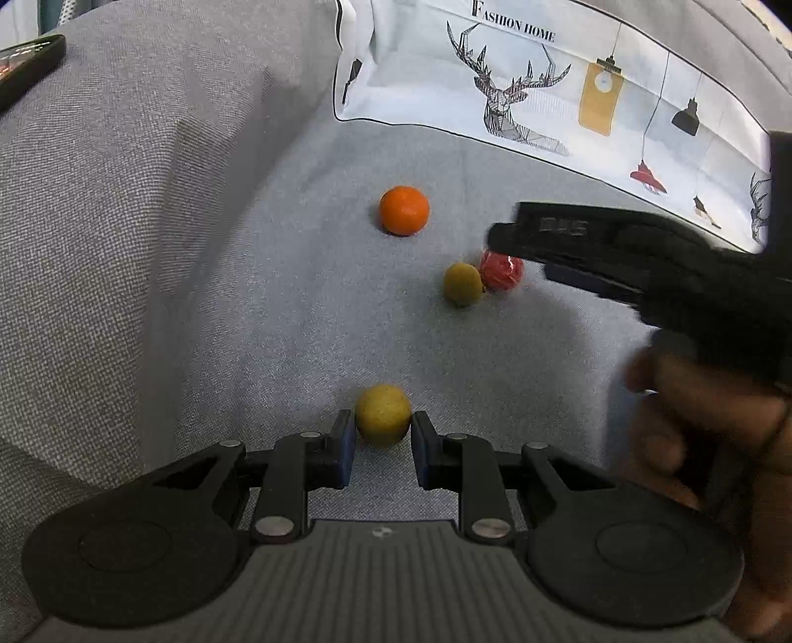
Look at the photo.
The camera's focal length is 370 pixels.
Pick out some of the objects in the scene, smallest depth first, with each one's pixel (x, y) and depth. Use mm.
red round fruit: [498, 271], 239 mm
orange fruit: [404, 210], 252 mm

